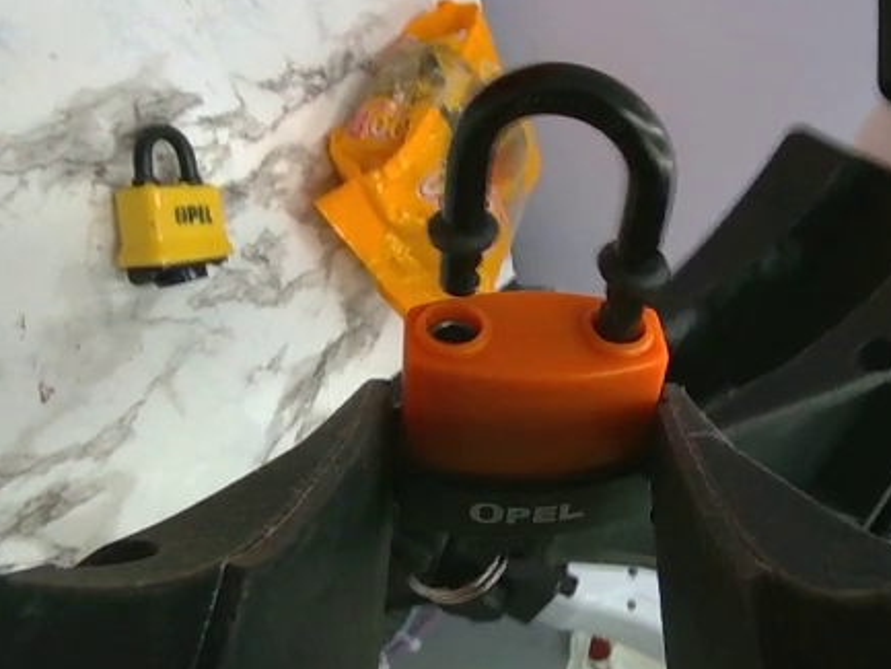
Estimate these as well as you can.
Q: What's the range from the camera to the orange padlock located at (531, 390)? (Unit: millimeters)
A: 120
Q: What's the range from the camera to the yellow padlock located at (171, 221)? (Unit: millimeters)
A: 349
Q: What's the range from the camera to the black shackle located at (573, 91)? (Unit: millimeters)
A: 104
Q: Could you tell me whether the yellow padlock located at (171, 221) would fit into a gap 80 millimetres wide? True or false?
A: true
